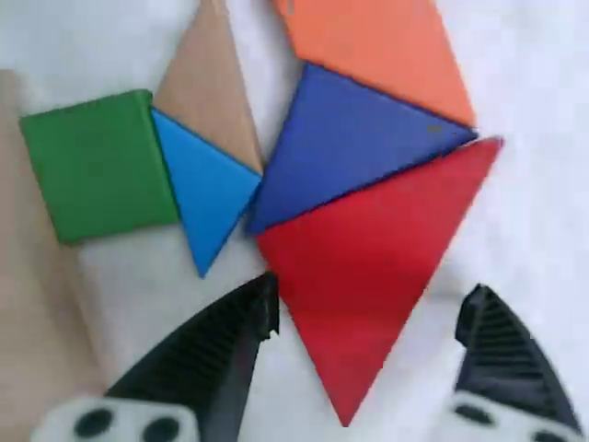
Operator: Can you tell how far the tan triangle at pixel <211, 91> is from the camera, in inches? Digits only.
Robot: 4.5
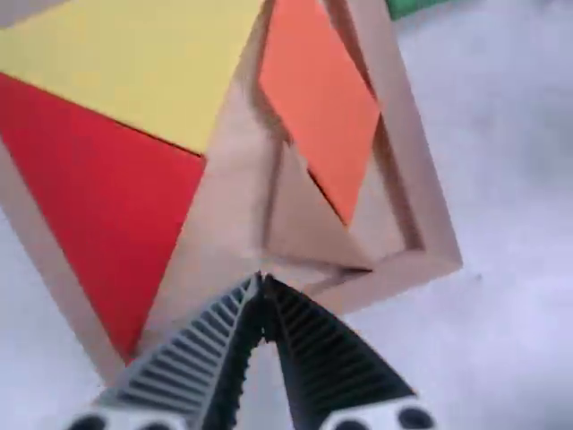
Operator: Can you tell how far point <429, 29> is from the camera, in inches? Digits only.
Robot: 4.4
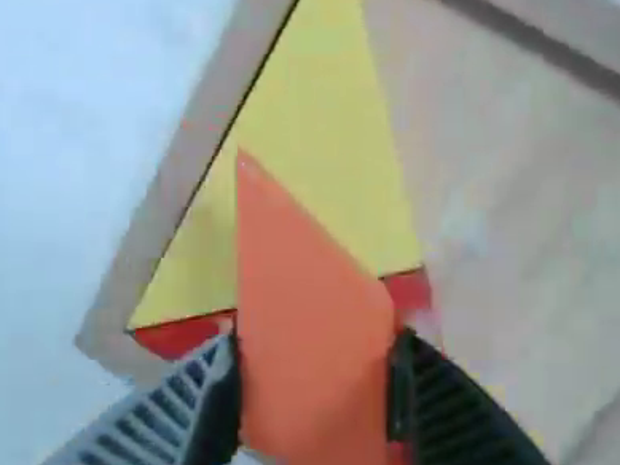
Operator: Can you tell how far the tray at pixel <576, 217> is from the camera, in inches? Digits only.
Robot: 5.7
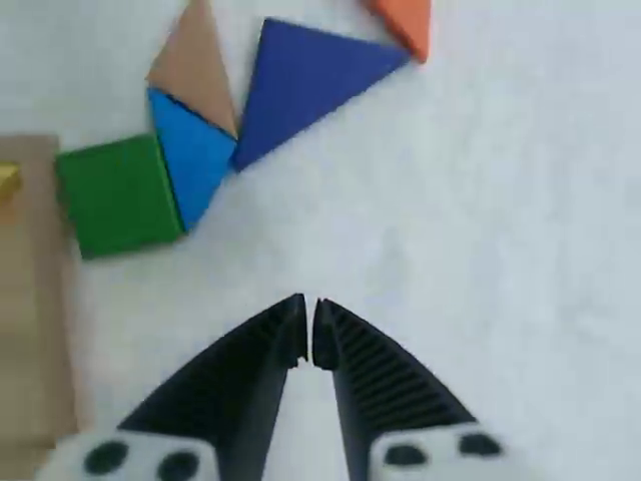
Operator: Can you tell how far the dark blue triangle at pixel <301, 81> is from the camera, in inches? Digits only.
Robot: 6.0
